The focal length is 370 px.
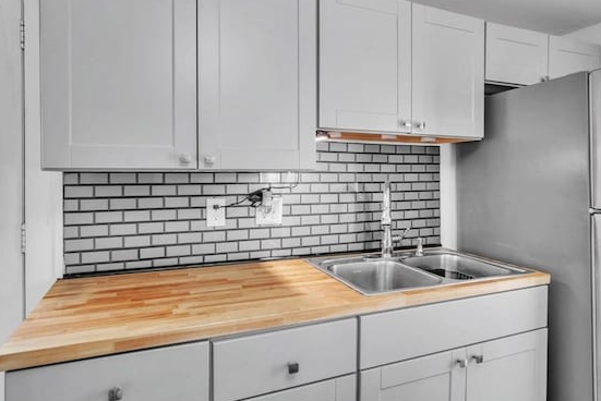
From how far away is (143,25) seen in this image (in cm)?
135

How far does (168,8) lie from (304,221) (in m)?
1.16

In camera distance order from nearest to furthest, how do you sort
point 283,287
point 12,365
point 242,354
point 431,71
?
point 12,365 → point 242,354 → point 283,287 → point 431,71

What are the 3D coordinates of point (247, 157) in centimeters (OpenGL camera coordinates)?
(-21, 17, -149)

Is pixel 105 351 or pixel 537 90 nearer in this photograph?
pixel 105 351

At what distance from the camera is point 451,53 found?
182cm

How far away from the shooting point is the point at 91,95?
1.30 metres

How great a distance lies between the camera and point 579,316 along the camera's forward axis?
1.63 metres

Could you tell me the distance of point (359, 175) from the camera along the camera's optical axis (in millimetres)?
2111

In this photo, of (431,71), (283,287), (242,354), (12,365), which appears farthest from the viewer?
(431,71)

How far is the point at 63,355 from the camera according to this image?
3.29 ft

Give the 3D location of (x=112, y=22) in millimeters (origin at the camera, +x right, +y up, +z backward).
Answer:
(-658, 627, -1315)

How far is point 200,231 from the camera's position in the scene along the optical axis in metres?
1.81

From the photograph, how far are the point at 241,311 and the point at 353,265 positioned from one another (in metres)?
0.83

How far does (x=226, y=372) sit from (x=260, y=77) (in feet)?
3.52

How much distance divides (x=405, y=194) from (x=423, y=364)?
1060 mm

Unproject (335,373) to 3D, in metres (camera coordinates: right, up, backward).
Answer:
(0.12, -0.59, -1.29)

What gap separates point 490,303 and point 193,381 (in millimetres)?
1201

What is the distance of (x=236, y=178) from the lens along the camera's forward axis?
186 cm

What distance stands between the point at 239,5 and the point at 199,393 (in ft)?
4.52

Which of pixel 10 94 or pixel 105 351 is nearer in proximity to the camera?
pixel 105 351

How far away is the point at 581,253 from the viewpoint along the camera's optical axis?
1.60m
